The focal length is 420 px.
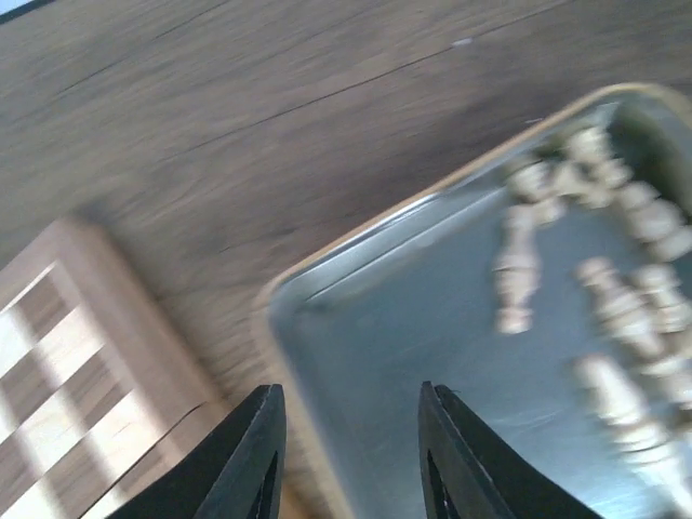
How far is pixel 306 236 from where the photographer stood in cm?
23.6

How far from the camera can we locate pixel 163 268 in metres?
0.25

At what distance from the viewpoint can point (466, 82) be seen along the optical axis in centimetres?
23.7

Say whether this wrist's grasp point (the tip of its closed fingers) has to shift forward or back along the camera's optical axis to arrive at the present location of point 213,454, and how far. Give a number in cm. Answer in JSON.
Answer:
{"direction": "back", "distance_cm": 3.3}

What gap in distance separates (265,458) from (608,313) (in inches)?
6.57

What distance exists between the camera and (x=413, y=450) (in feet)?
0.64

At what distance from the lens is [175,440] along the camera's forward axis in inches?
7.78

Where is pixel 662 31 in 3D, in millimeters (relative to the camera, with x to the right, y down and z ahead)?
(167, -119, 219)

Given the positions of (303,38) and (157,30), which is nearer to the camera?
(303,38)

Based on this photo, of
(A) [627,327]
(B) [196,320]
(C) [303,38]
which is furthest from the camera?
(C) [303,38]

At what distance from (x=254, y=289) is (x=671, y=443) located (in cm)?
19.9

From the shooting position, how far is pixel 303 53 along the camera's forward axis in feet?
0.87

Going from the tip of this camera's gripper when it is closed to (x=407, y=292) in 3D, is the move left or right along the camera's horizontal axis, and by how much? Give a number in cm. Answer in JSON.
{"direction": "right", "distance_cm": 3.0}

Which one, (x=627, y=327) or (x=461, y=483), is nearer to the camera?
(x=461, y=483)

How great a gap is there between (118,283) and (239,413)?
0.19 m

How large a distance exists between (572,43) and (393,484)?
9.74 inches

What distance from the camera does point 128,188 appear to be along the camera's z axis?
0.27 m

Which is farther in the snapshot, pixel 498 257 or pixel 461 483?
pixel 498 257

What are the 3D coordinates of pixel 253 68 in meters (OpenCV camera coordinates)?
(-0.058, -0.123, 0.271)

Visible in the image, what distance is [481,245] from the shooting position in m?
0.21

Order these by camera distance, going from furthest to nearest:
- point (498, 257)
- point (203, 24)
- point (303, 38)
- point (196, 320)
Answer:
point (203, 24), point (303, 38), point (196, 320), point (498, 257)

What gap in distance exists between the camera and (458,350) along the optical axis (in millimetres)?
202

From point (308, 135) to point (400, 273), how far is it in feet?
0.33

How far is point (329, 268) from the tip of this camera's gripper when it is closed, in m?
0.10

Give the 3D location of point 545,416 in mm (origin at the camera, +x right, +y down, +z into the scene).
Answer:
(90, 71, 188)

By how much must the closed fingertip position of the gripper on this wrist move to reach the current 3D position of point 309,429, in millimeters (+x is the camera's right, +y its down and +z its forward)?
(-14, 29, 61)
